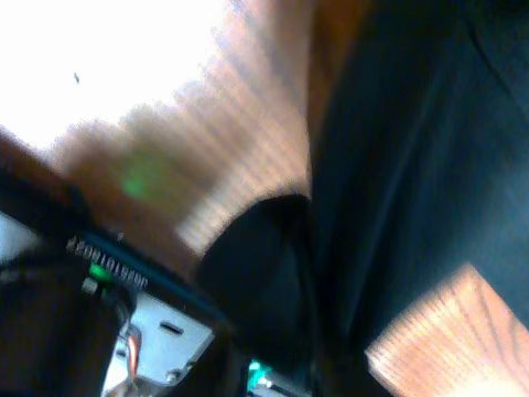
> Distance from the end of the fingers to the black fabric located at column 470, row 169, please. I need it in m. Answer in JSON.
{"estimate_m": 0.140}
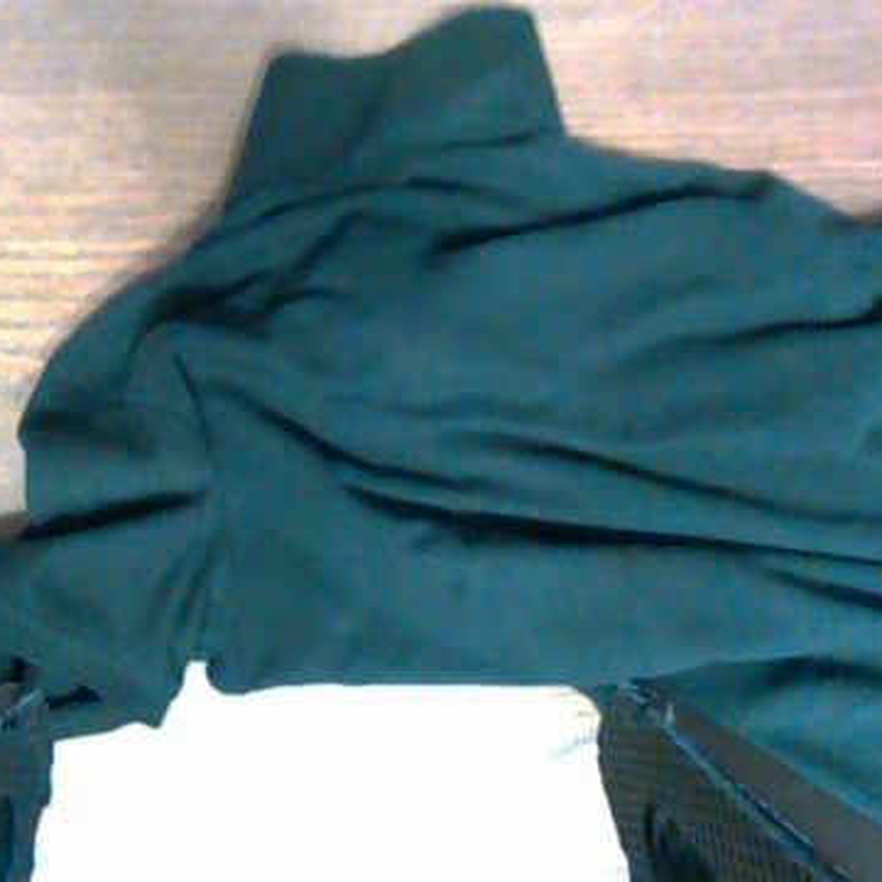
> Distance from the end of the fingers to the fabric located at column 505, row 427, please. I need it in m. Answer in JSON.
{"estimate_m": 0.289}
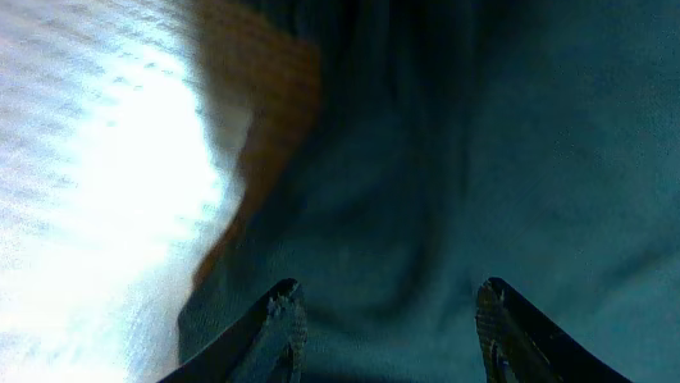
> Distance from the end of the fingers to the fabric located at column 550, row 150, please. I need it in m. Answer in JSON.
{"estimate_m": 0.082}
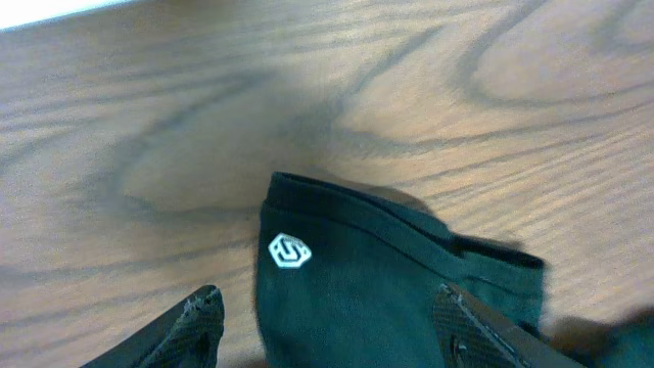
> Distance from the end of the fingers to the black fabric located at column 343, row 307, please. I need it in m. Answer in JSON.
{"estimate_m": 0.069}
